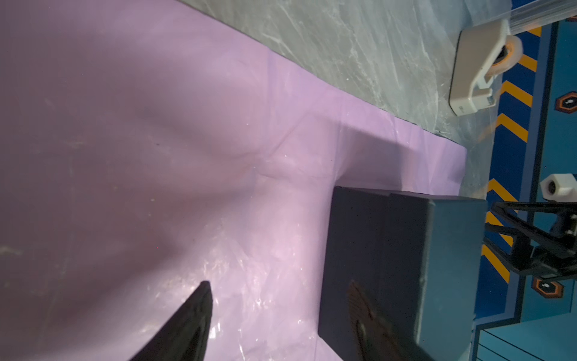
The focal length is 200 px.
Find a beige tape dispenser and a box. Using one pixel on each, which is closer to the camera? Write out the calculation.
Beige tape dispenser: at (474, 68), depth ≈ 29.6 cm
Box: at (389, 250), depth ≈ 13.4 cm
Compare the depths: 13.4 < 29.6
Answer: box
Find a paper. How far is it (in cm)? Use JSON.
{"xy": [187, 125], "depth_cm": 10.9}
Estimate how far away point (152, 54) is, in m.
0.098
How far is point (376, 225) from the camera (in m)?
0.143
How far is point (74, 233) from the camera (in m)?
0.087
